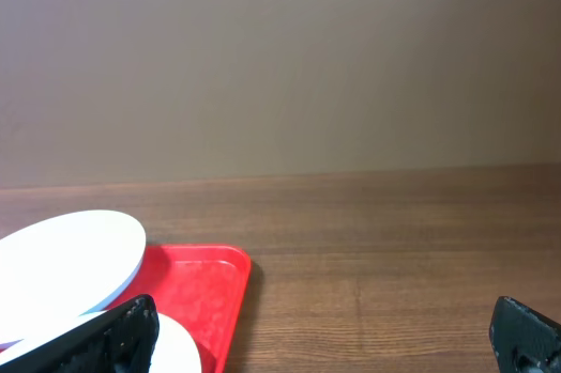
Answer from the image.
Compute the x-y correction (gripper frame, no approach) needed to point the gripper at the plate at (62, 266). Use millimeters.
Move the gripper 294mm to the left and 172mm down.
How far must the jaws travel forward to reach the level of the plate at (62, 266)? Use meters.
Approx. 0.237m.
